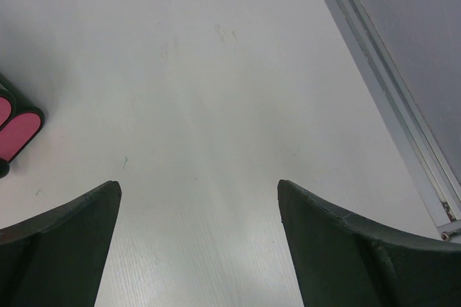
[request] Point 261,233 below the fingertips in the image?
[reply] yes
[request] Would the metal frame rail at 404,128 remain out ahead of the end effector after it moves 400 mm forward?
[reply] no
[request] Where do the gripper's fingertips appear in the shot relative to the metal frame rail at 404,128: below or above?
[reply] below
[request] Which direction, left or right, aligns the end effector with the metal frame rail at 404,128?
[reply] right
